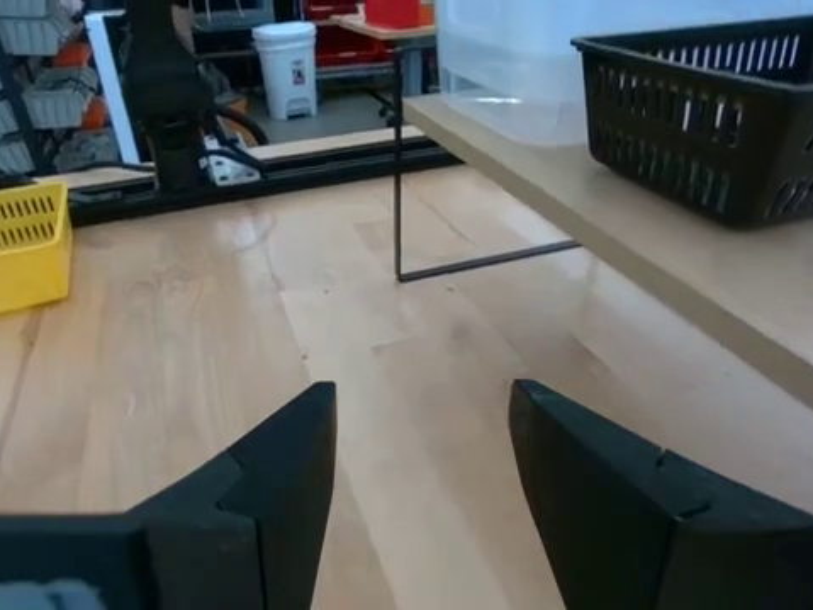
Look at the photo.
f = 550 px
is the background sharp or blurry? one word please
blurry
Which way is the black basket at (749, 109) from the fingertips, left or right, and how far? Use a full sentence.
For the fingers to line up with the black basket at (749, 109), the hand should shift 0.11 m right.
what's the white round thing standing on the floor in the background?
it's a white plastic bucket with a label on it.
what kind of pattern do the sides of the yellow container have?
rows of narrow slots
